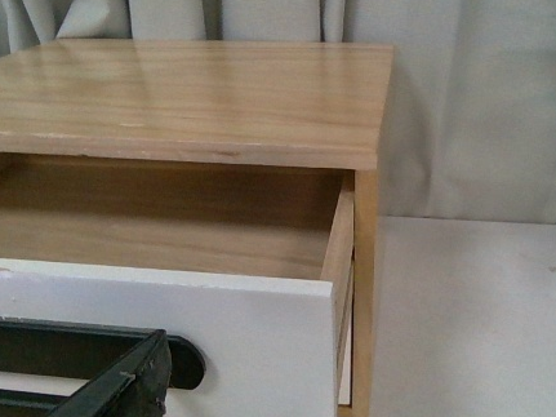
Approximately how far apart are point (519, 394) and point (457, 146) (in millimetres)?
274

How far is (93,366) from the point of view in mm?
205

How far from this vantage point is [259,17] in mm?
512

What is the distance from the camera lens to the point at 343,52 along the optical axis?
1.520ft

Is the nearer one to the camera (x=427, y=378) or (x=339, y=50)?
(x=427, y=378)

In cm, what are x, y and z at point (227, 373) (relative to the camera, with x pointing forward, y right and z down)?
(19.8, -1.9, 6.4)

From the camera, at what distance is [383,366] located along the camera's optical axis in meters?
0.401

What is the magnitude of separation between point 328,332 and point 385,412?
0.219 m

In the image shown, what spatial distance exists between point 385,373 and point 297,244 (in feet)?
0.470

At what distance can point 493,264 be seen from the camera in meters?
0.516

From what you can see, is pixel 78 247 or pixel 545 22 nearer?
pixel 78 247

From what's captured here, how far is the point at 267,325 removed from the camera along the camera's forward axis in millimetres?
183

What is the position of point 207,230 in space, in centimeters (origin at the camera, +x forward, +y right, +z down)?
(35.7, -4.8, 1.5)

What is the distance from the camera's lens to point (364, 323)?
307mm

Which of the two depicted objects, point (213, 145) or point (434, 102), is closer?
point (213, 145)

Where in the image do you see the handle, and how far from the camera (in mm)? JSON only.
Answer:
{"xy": [32, 351], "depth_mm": 208}

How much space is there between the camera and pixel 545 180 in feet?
1.782

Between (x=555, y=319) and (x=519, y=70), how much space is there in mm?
244
